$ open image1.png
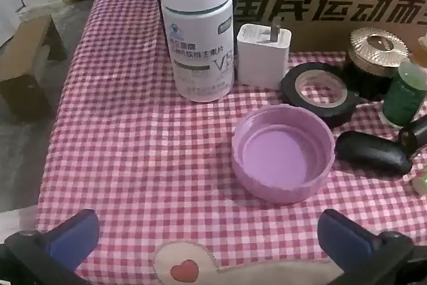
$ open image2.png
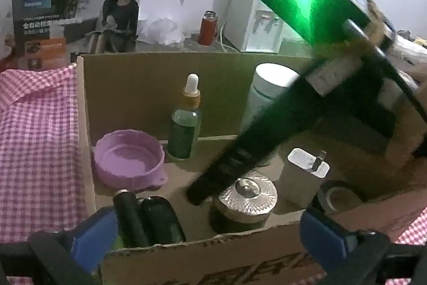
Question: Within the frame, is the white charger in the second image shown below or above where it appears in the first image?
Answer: Below

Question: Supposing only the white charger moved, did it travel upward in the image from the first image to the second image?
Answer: No

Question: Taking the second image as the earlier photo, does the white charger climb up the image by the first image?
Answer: Yes

